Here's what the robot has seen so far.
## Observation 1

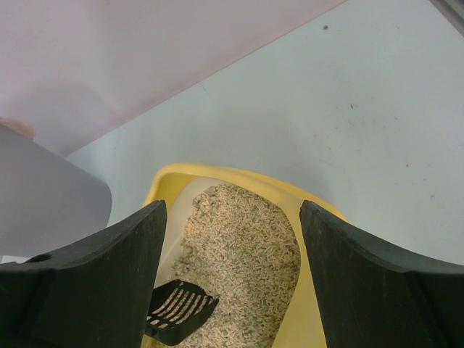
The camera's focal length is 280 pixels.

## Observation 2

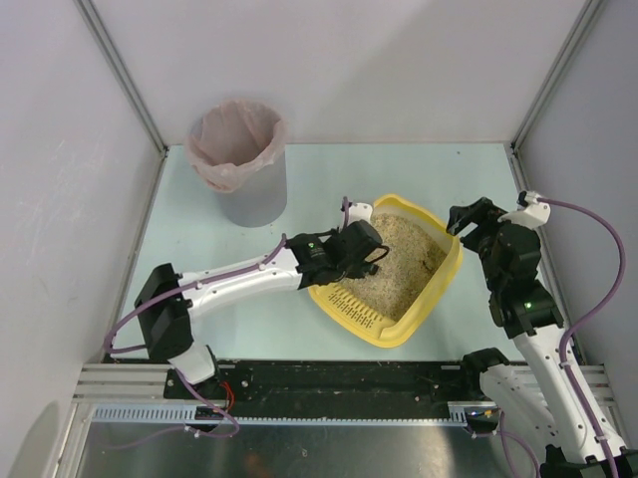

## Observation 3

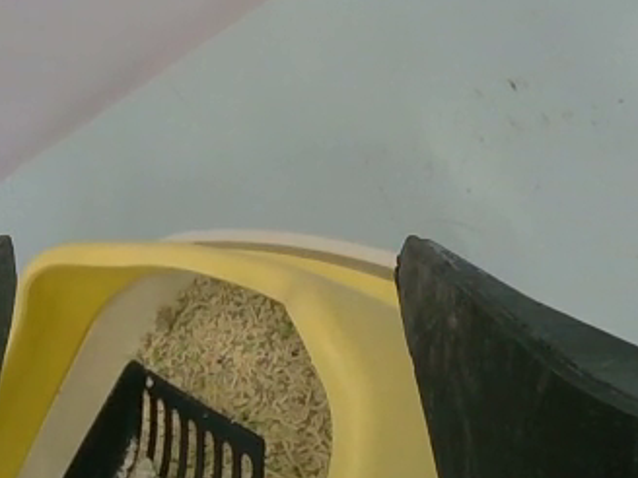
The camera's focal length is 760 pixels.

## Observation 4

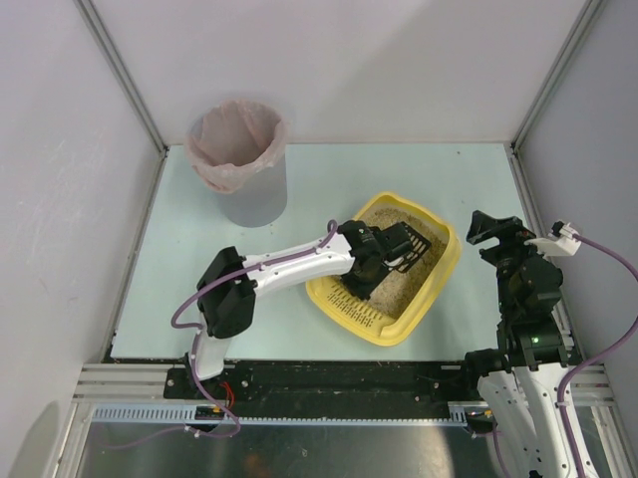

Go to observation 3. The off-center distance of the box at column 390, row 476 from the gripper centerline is 0.062 m to the right.
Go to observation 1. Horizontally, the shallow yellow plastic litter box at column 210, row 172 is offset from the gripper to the left.
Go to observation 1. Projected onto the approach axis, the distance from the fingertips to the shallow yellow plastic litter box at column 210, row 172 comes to 0.136 m.
